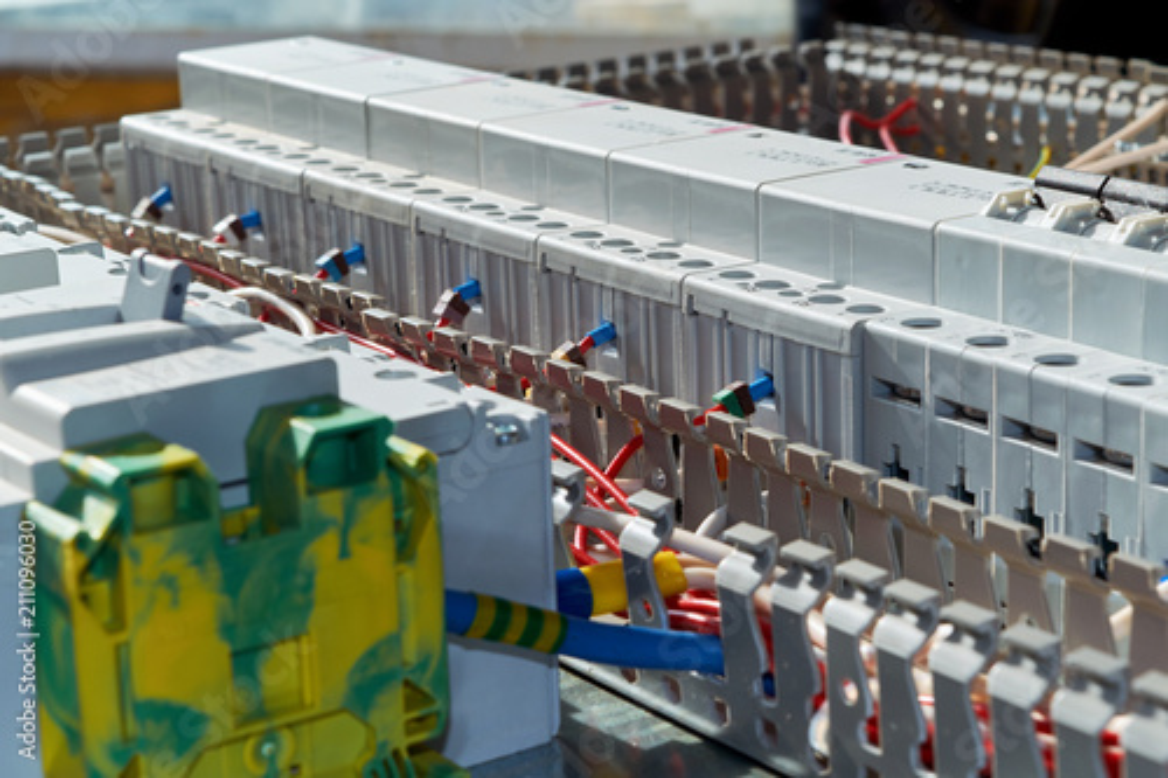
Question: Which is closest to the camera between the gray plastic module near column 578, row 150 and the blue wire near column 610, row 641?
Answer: The blue wire

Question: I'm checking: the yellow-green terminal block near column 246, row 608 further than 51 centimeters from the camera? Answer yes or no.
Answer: No

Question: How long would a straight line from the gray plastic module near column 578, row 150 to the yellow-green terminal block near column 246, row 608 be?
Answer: About 17.5 centimeters

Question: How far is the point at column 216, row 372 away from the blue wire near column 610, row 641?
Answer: About 6.7 centimeters

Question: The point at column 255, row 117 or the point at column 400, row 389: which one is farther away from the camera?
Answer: The point at column 255, row 117

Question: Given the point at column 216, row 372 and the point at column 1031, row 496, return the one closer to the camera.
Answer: The point at column 216, row 372

